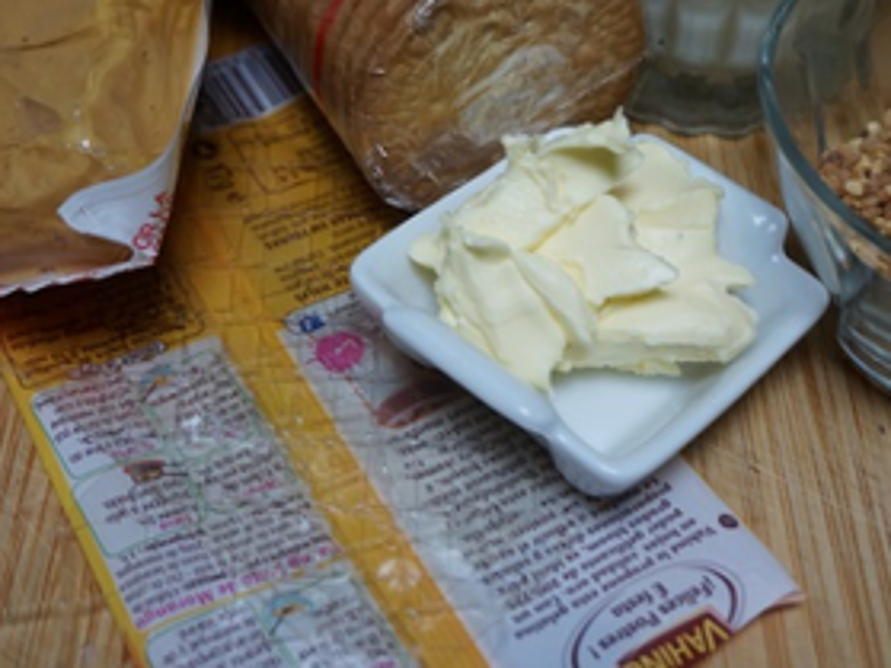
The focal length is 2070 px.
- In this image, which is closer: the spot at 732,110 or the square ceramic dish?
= square ceramic dish
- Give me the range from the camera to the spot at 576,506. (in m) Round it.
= 0.48
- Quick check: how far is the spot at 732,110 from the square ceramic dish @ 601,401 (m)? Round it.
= 0.12
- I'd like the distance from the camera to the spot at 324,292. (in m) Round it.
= 0.53
